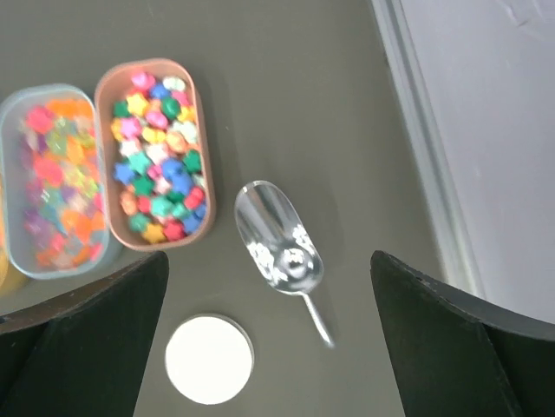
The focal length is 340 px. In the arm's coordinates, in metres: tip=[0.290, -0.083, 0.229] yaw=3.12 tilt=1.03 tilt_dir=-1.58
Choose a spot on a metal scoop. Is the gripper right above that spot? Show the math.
Metal scoop: pixel (272, 232)
Spot straight below the gripper: (274, 261)
Gap right in the picture ~ -0.002 m
Gap up in the picture ~ 0.029 m
Picture right, in the arm's axes = (cos(yaw), sin(yaw)) = (cos(3.12), sin(3.12)) = (-1.000, 0.022)
Picture up, in the arm's axes = (-sin(yaw), cos(yaw)) = (-0.022, -1.000)
Move = gap right * picture right + gap up * picture up = -0.002 * (-1.000, 0.022) + 0.029 * (-0.022, -1.000) = (0.001, -0.029) m
Target = tip + move = (0.290, -0.083) + (0.001, -0.029) = (0.291, -0.112) m
Length of the move = sqrt(0.001**2 + (-0.029)**2) = 0.029 m
Lined up (within 0.02 m)? 0.029 >= 0.02, so no
